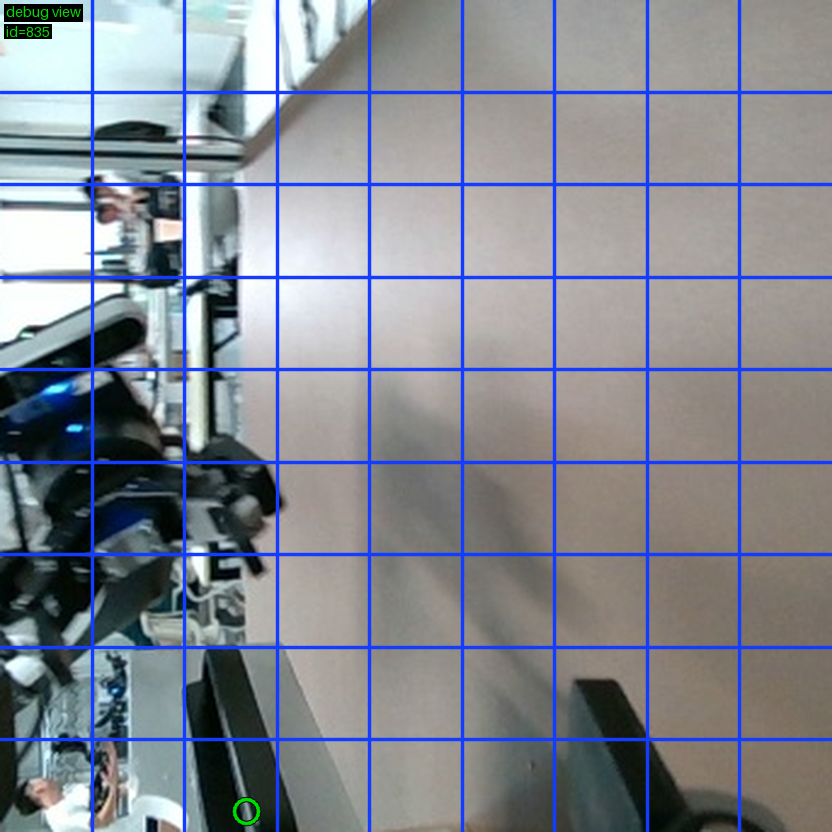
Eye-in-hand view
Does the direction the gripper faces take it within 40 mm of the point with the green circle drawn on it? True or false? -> False.
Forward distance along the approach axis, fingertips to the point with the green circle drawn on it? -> The point with the green circle drawn on it lies ahead of the gripper tips, along the gripper axis, by 106 mm.
